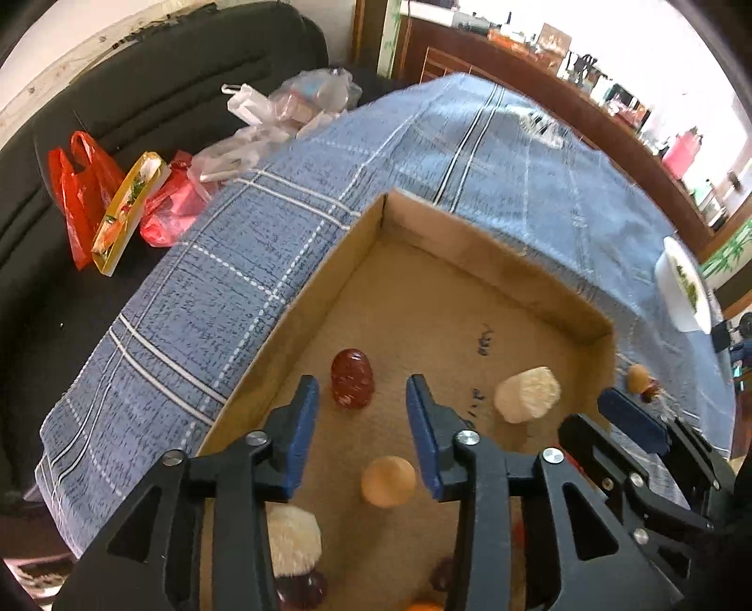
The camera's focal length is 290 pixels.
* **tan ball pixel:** x=388, y=481
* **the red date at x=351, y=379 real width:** 2.2 centimetres
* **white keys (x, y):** no white keys in view
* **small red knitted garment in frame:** nope
